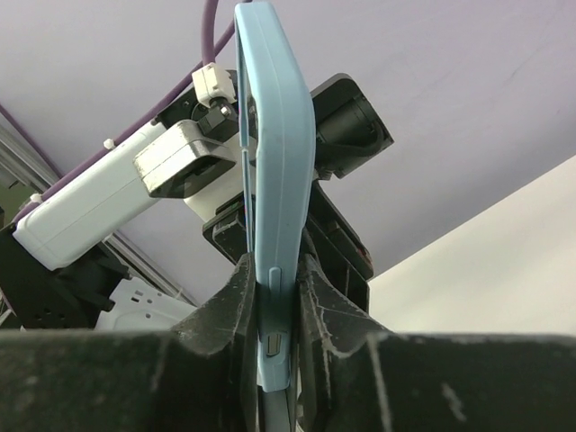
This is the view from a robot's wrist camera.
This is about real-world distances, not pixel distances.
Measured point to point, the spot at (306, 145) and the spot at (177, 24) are 569 millimetres apart.
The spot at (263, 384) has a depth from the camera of 131 millimetres.
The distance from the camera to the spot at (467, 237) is 606 millimetres.
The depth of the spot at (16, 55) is 591 millimetres.
